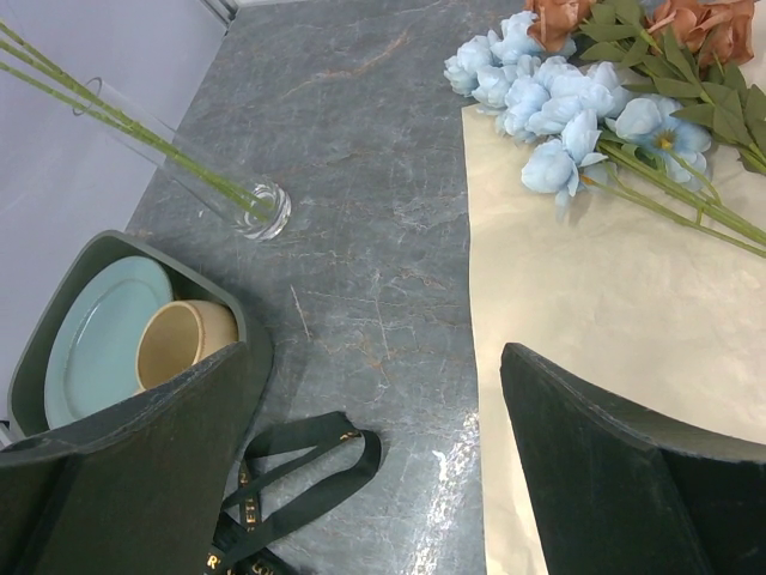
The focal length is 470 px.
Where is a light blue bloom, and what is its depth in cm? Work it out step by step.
Pixel: (644, 125)
Edges: (627, 103), (706, 165)
Size in pixels = √((706 − 627)² + (165 − 103)²) = 100 px
True size ≈ 7.0 cm
Distance from the camera = focal length × true size / size in pixels = 470 × 7.0 / 100 = 32.9 cm
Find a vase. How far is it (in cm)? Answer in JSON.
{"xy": [245, 200], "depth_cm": 49.8}
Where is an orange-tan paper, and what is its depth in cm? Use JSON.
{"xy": [642, 304], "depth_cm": 31.9}
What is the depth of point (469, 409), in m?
0.356
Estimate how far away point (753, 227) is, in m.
0.292
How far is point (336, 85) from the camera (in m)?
0.550
